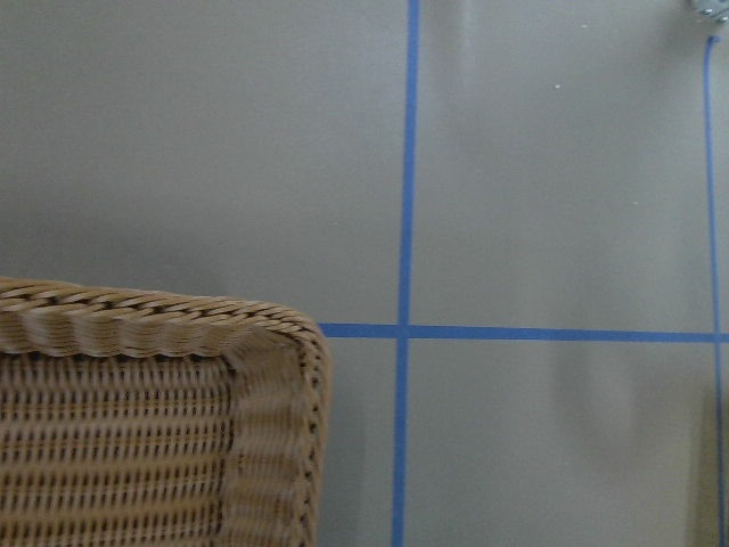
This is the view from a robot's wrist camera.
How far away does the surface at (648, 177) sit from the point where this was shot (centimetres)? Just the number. 61.1
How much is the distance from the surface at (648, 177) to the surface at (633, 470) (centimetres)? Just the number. 32.6
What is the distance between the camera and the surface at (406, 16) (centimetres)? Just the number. 47.0
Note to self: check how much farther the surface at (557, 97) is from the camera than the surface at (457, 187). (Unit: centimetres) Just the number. 7.3
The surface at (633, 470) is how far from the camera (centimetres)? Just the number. 54.6
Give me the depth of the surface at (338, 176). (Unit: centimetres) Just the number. 42.1
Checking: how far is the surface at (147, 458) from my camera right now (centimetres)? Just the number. 32.6
